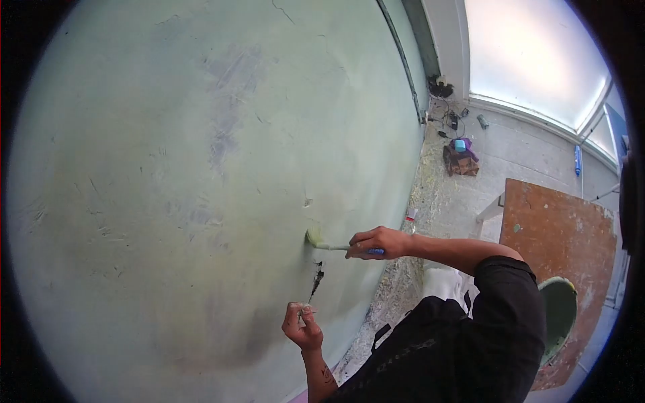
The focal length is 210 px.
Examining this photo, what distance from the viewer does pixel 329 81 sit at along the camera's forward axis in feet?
1.338

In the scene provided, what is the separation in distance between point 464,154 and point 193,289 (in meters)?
1.623

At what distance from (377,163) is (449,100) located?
120.0 cm

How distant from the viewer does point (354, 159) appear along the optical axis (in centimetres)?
59.0

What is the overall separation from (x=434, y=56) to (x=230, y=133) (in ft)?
4.623

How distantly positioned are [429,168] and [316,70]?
4.235 ft

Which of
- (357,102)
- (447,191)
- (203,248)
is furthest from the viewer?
(447,191)

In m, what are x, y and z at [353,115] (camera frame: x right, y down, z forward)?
(0.086, -0.239, 0.522)

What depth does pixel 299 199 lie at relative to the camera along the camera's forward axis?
443 millimetres

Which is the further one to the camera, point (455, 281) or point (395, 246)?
point (455, 281)

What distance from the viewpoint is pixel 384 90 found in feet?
2.101

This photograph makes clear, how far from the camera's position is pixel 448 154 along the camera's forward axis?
126.8 centimetres

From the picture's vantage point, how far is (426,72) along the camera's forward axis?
3.740ft

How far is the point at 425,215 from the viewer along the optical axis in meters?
1.314

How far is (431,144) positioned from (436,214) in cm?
53.8

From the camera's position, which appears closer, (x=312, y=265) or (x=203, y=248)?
(x=203, y=248)

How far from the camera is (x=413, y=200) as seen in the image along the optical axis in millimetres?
1384

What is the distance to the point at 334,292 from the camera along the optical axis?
2.405ft

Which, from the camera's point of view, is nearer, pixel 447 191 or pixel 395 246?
pixel 395 246

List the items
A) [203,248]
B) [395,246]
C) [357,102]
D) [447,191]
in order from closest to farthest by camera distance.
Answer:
[203,248] → [395,246] → [357,102] → [447,191]

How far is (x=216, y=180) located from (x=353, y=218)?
500 millimetres

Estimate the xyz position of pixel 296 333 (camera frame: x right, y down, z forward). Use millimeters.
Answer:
(-46, 246, 331)

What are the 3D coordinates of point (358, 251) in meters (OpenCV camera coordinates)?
(0.079, 0.105, 0.426)
